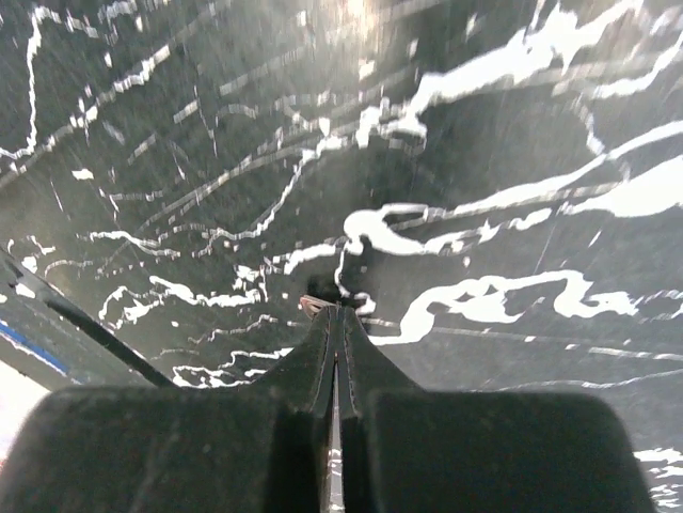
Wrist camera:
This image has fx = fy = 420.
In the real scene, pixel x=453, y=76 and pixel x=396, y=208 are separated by 42 mm, point to point.
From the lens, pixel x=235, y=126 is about 123 mm away.
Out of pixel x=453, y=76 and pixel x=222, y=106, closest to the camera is pixel x=453, y=76.
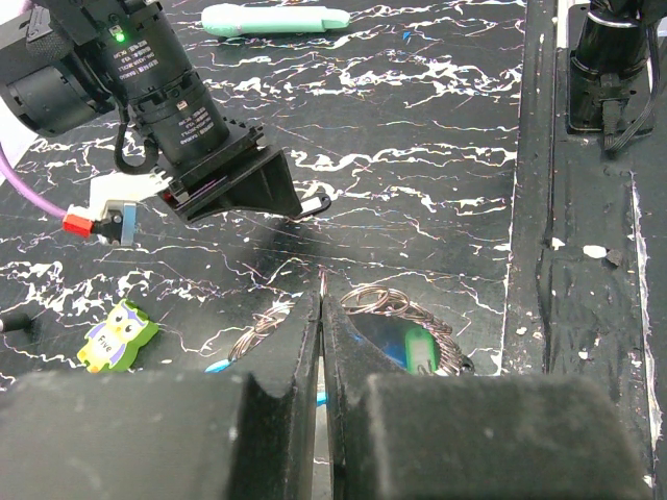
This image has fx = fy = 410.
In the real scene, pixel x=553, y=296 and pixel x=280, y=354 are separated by 313 mm, point to point.
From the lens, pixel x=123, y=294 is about 441 mm away.
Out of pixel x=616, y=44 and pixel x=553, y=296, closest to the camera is pixel x=553, y=296.
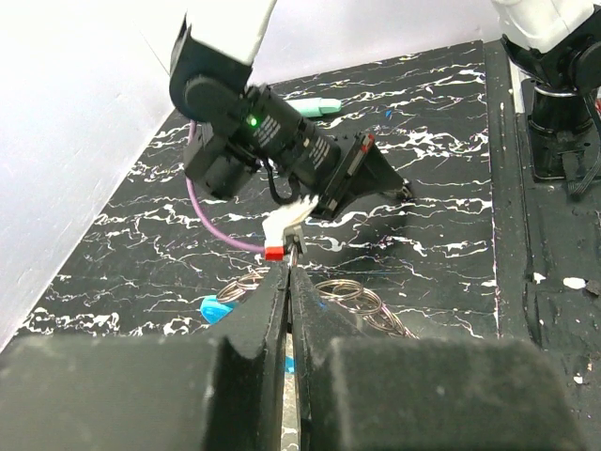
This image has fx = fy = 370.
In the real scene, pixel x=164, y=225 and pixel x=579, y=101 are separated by 607 mm, point to point.
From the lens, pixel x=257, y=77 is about 847 mm away.
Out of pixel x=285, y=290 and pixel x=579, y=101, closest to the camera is pixel x=285, y=290.
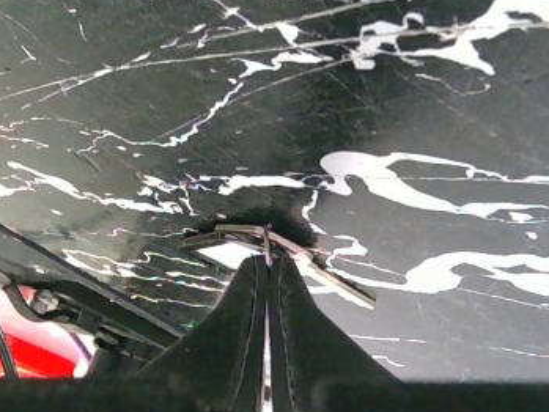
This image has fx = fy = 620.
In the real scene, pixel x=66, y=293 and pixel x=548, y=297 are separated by 279 mm, point to point.
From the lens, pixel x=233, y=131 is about 115 mm away.
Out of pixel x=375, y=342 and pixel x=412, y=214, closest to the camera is pixel x=412, y=214.
